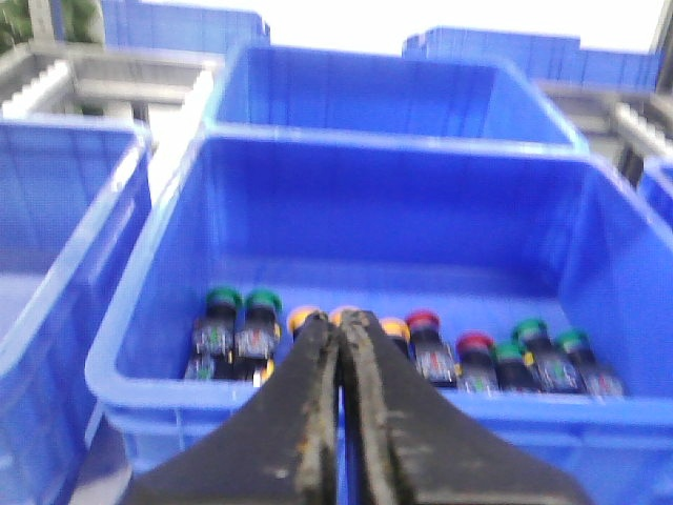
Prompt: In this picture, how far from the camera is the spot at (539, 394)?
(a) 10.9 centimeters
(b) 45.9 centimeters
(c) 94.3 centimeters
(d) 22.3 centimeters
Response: (b)

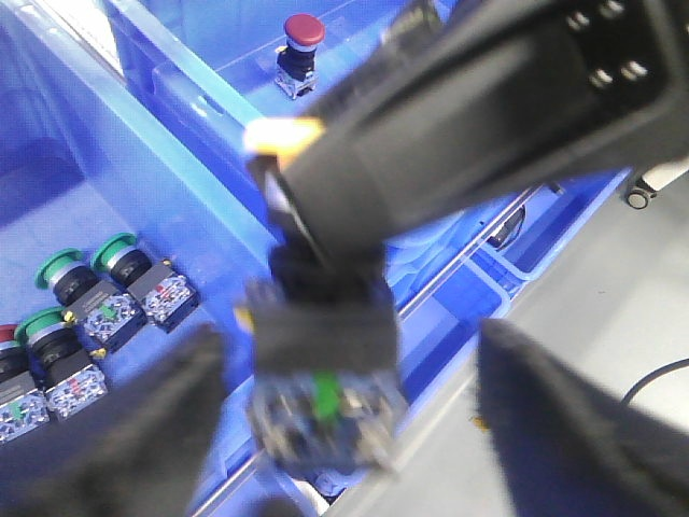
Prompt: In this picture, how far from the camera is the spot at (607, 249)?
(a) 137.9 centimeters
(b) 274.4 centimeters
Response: (a)

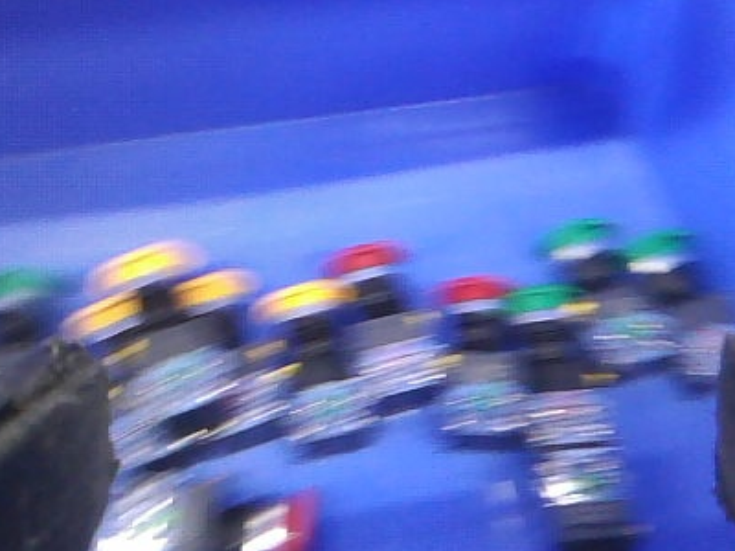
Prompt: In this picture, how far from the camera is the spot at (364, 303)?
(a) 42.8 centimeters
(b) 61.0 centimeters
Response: (a)

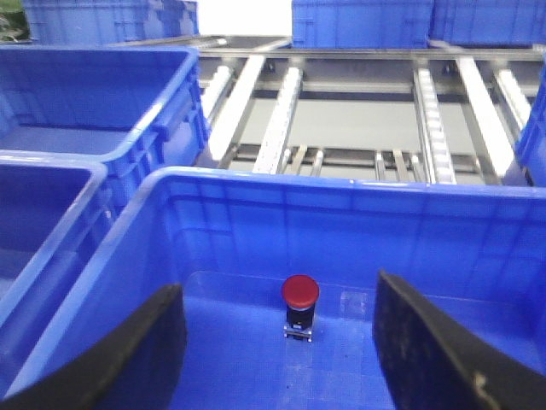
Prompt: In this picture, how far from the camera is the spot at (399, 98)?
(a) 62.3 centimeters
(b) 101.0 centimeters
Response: (b)

